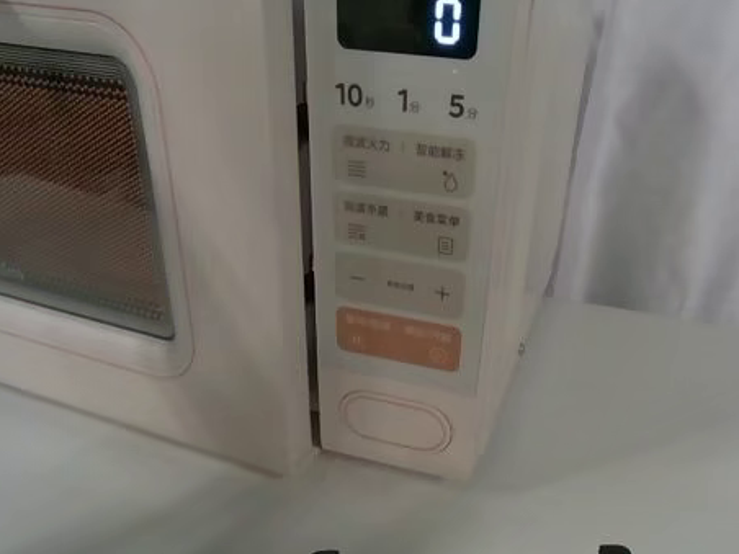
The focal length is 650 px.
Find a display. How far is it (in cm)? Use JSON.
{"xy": [386, 15], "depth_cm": 22.7}
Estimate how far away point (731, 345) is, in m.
0.50
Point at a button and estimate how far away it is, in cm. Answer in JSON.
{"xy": [380, 419], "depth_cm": 31.8}
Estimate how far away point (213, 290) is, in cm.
29.8
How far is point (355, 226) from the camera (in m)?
0.27
